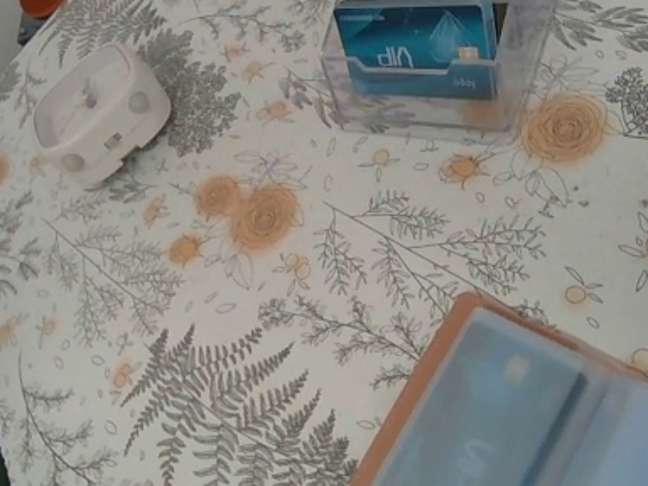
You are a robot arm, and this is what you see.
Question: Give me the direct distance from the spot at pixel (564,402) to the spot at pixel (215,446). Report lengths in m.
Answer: 0.174

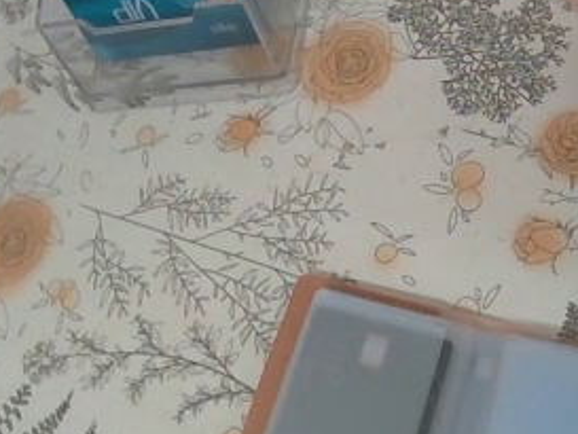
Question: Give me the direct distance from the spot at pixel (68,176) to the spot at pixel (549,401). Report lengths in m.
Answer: 0.242

